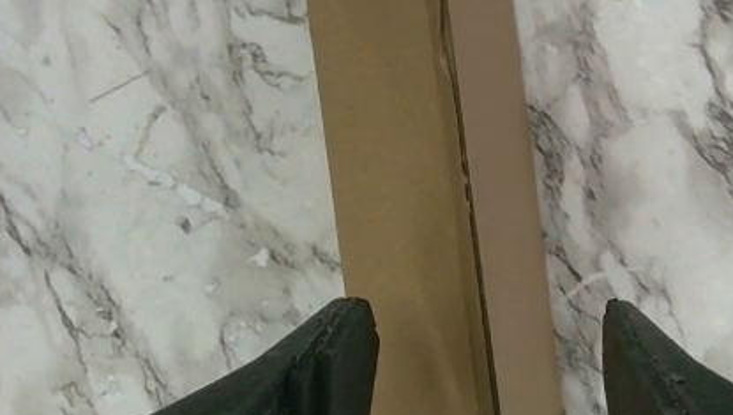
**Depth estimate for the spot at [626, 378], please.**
It's roughly 11.0 centimeters from the lens.

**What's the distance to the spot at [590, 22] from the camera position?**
28.9 centimeters, roughly.

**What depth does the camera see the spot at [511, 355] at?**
The depth is 20.2 centimeters.

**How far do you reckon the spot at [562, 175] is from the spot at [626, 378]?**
Looks like 19.3 centimeters.

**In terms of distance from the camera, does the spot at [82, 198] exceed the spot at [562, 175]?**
yes

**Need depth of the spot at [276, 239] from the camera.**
Somewhere near 33.5 centimeters.

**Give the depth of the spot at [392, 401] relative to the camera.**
Maybe 18.2 centimeters.

